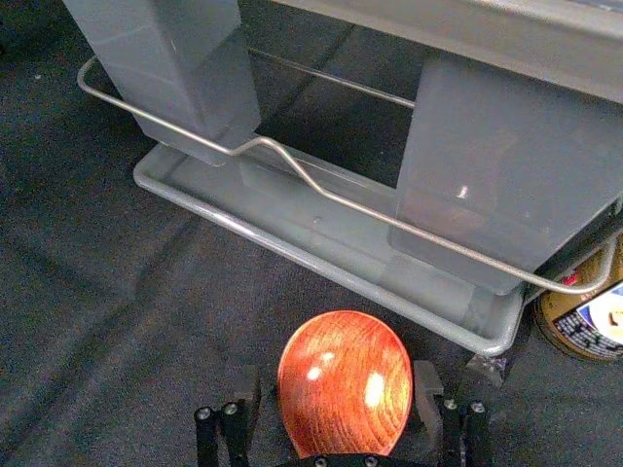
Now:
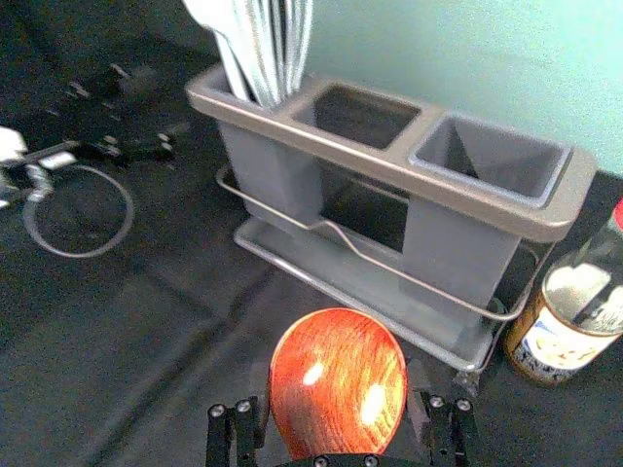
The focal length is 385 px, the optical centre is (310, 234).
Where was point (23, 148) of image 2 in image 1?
out of view
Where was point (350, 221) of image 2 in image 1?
[306, 142]
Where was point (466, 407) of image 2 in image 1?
on the gripper
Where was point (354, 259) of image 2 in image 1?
[317, 200]
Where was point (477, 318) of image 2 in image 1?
[513, 283]
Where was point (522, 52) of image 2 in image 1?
out of view
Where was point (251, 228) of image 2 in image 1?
[158, 161]
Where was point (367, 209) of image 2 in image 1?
[328, 124]
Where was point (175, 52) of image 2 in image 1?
out of view
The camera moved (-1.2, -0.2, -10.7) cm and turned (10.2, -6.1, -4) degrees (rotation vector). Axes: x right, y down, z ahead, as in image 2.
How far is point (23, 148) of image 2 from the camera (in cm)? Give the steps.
In image 1: out of view, so can't triangulate
Depth by eye: about 29.8 cm
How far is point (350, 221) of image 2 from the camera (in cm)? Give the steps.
In image 1: (306, 142)
Lens distortion: small
Without the rotation = (306, 142) rotated by (-10.2, 6.1, 4) degrees = (351, 213)
Parallax in y = 213 - 221 = -8 px, too small to triangulate
Depth by eye: about 37.7 cm
